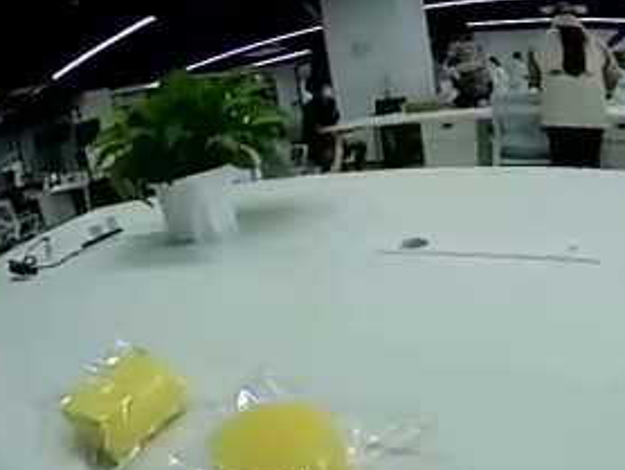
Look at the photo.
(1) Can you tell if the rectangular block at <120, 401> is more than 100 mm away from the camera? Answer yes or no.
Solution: yes
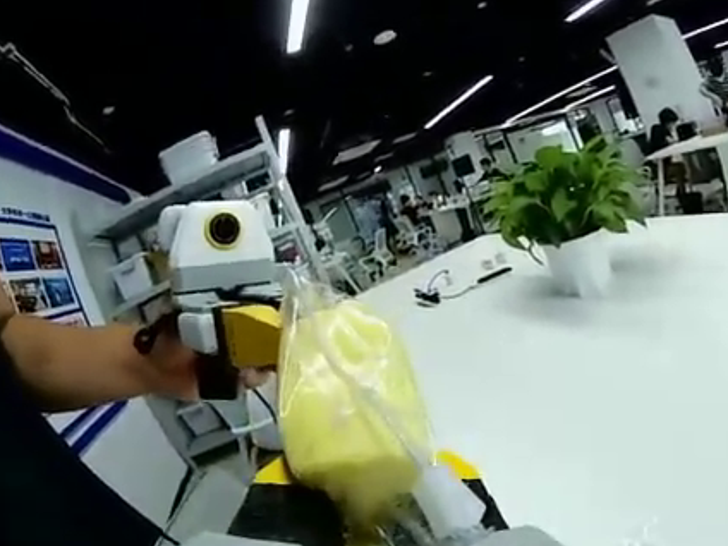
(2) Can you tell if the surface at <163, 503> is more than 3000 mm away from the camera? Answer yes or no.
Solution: no
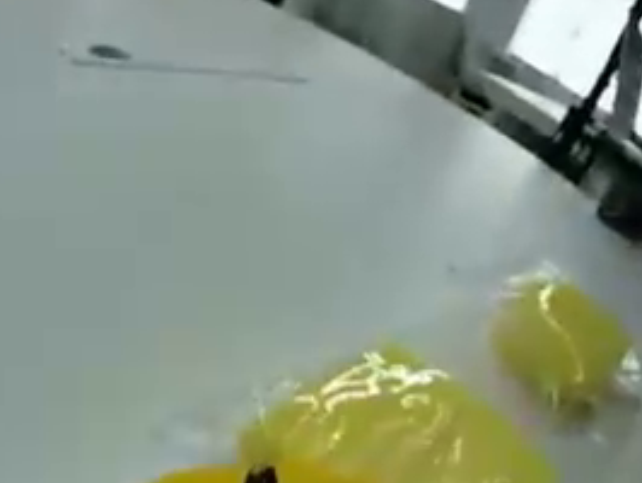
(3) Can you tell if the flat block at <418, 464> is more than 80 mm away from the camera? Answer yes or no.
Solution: yes
